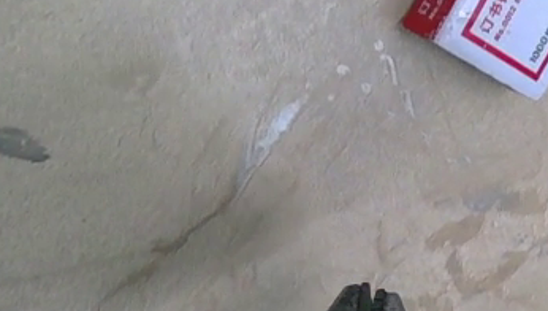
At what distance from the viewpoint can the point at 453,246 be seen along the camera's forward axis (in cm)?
18.8

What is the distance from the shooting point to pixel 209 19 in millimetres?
142

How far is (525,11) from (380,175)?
53mm

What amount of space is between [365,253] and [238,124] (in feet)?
0.169

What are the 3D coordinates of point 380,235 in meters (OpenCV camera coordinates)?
(0.029, 0.021, 0.177)

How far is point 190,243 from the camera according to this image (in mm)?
160

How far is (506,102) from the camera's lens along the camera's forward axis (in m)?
0.174

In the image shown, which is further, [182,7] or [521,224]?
[521,224]

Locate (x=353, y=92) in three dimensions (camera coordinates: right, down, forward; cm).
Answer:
(1.9, -1.4, 15.8)

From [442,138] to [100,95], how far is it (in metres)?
0.082

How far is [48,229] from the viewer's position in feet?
0.487

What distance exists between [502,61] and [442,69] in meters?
0.017

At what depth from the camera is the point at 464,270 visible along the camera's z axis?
0.632ft

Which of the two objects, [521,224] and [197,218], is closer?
[197,218]

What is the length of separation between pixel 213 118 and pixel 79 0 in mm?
34

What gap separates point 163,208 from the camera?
6.09 inches

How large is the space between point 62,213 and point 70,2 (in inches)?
1.67

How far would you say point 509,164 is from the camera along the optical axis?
0.598 feet

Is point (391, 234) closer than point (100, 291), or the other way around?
point (100, 291)

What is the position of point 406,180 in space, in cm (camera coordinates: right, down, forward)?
(3.4, 0.6, 17.3)

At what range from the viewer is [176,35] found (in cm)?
14.1
